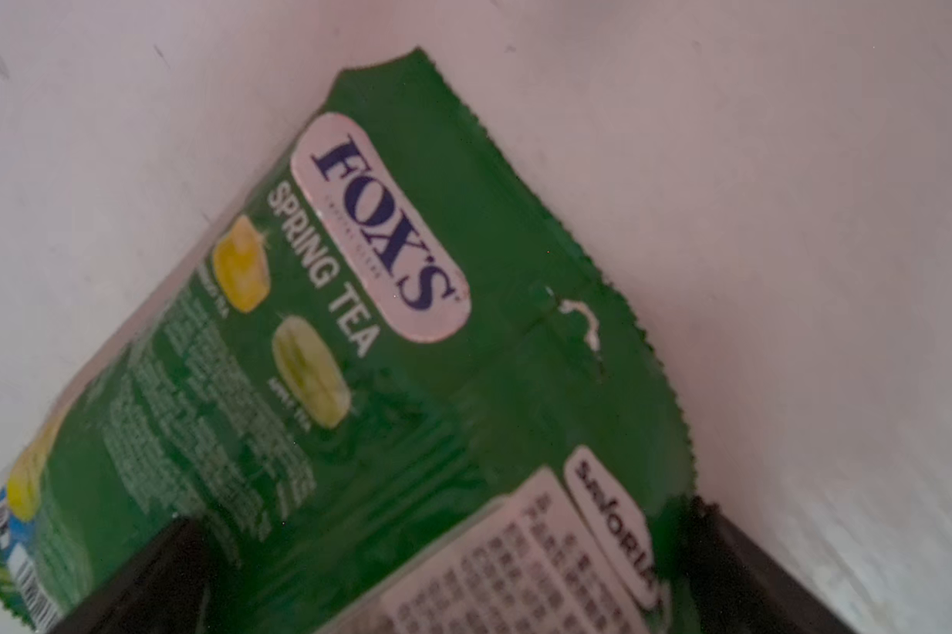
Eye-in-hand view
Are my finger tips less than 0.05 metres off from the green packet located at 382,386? yes
